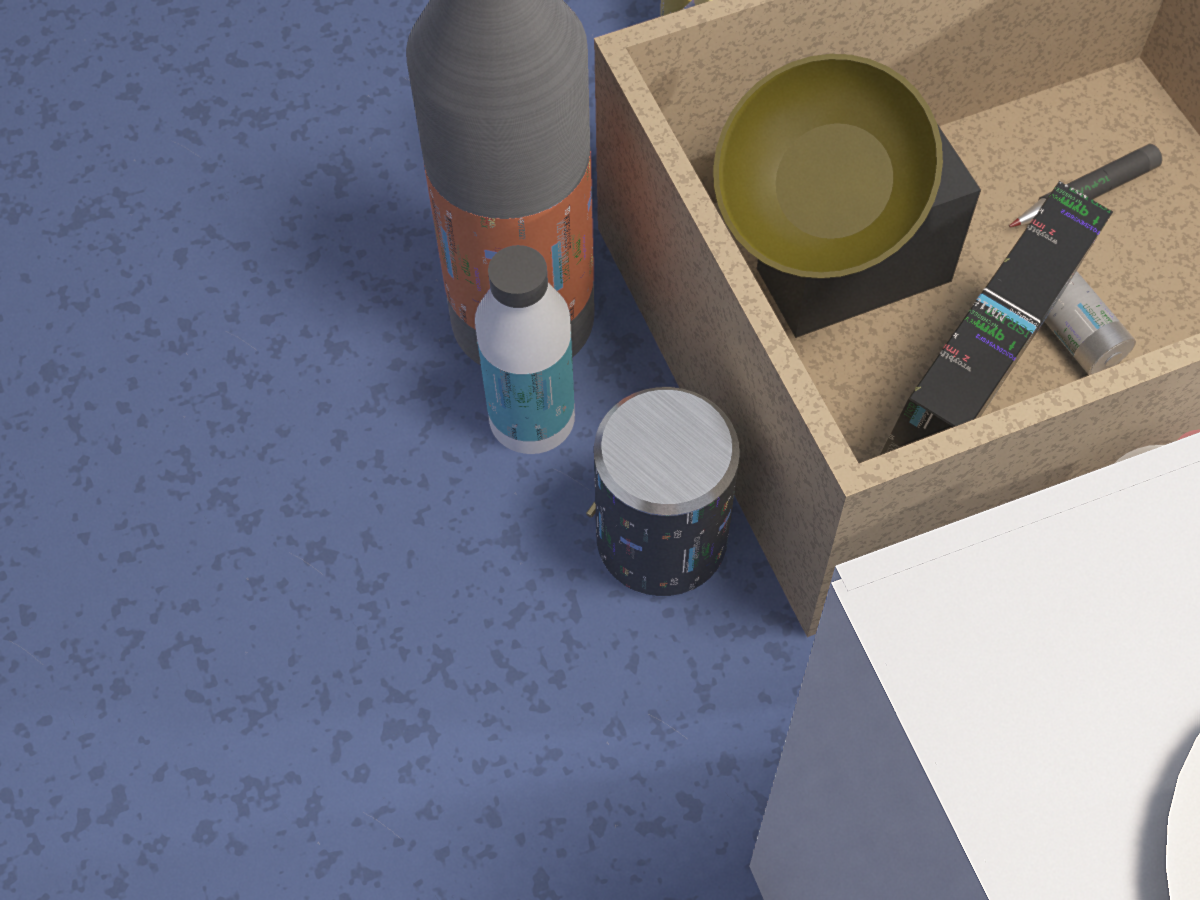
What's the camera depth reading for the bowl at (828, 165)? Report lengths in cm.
87.9 cm
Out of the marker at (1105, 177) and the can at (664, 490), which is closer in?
the can
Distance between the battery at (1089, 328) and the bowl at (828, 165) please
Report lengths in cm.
18.5 cm
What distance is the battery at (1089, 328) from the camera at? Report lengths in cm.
92.0 cm
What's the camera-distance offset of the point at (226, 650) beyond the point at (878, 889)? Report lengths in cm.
30.1 cm
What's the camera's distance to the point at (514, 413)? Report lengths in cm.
88.4 cm
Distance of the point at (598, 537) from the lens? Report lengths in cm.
86.9 cm
